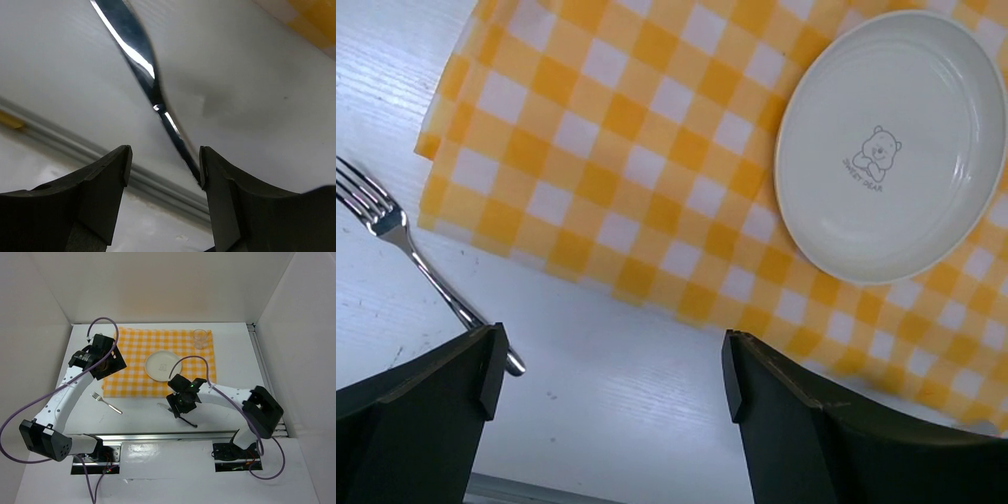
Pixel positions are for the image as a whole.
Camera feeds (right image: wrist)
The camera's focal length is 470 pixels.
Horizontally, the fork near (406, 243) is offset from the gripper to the left.
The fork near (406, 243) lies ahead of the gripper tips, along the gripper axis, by 142 mm.
